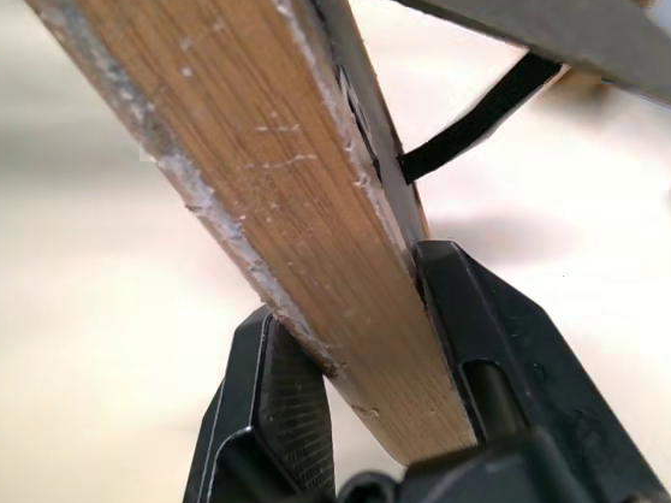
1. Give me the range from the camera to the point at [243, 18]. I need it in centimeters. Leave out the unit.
5.4
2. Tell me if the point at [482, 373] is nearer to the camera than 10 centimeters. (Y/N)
Y
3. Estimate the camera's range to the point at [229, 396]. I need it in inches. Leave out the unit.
2.8
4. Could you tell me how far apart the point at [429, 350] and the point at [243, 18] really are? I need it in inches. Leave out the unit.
2.3
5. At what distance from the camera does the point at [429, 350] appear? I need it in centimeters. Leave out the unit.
8.1
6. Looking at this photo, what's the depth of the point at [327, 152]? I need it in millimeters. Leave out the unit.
61
